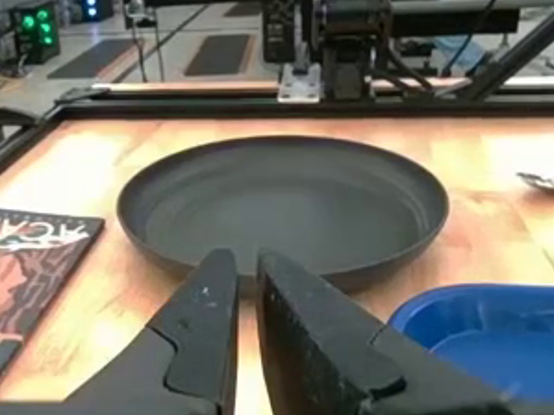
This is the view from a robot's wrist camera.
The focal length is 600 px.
Q1. Can you tell me which is farther away, pixel 406,262 or pixel 504,217?
A1. pixel 504,217

Q2. distance from camera to pixel 260,49, in mm?
A2. 4459 millimetres

Q3. Of the two, pixel 60,71 and pixel 112,12, which one is farther back?
A3. pixel 112,12

